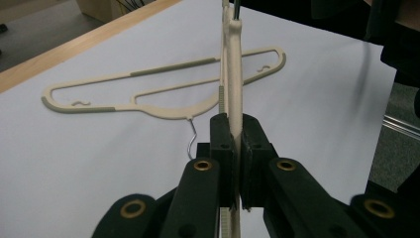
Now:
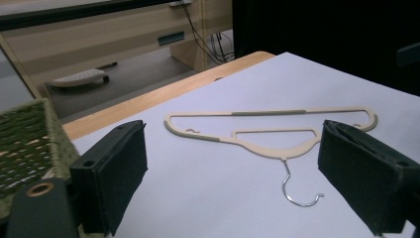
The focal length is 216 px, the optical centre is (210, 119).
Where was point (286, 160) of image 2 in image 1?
[192, 118]
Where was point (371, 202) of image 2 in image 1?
on the gripper
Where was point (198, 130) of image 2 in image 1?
[88, 101]
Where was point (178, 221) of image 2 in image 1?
[61, 222]
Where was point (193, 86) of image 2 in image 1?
[87, 46]
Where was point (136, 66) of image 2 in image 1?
[37, 30]
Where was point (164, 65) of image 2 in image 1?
[76, 26]
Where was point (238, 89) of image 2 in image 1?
[140, 43]
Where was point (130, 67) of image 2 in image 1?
[28, 32]
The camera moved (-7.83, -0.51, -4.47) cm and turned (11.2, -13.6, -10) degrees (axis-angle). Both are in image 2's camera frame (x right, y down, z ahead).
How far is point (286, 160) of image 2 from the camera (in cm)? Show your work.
Match in image 1: (192, 118)
Lens distortion: small
With the camera's turn undone = (192, 118) rotated by (-11.2, 13.6, 10) degrees = (240, 162)
Parallax in x = 240 - 286 = -46 px
Pixels from centre = 240 - 210 = 30 px
Depth = (focal length * move right - pixels from centre * move ahead) / parallax = (216 * (-7.83) - 30 * (-4.47)) / (-46) = (-1691.28 - (-134.1)) / (-46) = -1557.18 / (-46) = 33.9 cm
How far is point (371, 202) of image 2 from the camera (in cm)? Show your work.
Match in image 1: it moves with the camera, so can't triangulate
Depth: about 6.9 cm
